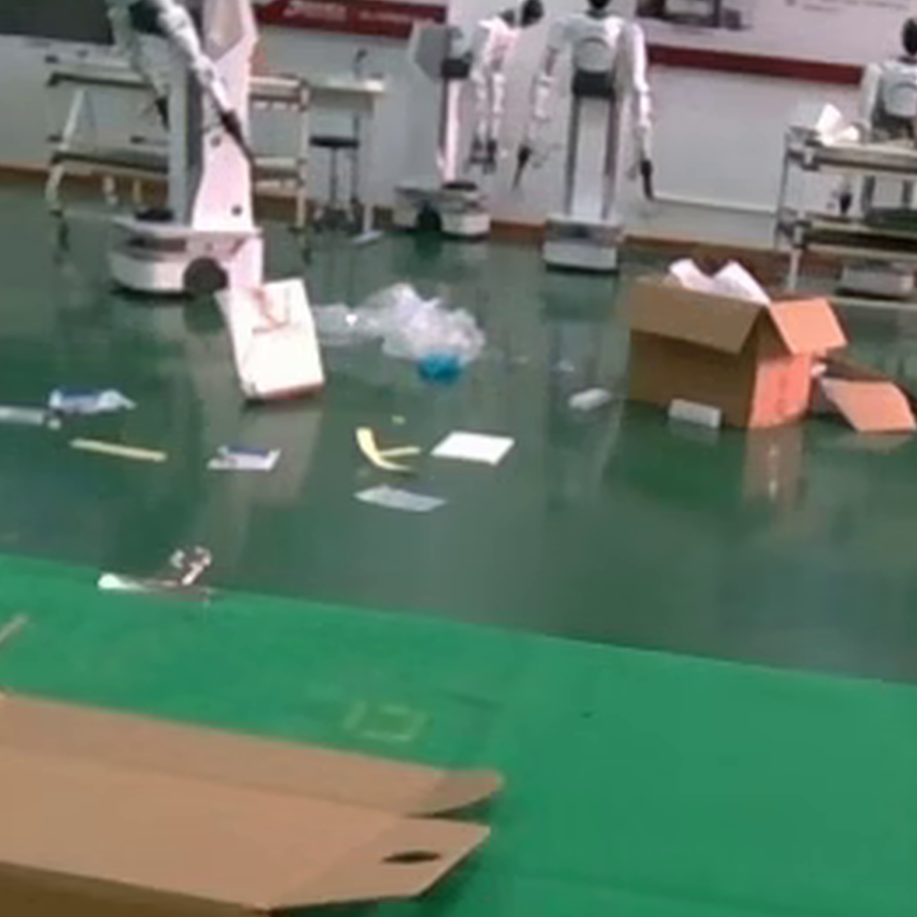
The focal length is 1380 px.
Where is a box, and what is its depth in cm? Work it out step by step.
Pixel: (701, 348)
Edges: (631, 343), (811, 368)
Size in the image = √((811 - 631)² + (368 - 343)²) = 182 px
True size ≈ 58.9 cm
Depth = focal length × true size / size in the image = 1380 × 58.9 / 182 = 446.6 cm
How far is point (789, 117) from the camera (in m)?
6.928
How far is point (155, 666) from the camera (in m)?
0.778
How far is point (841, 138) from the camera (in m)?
6.633
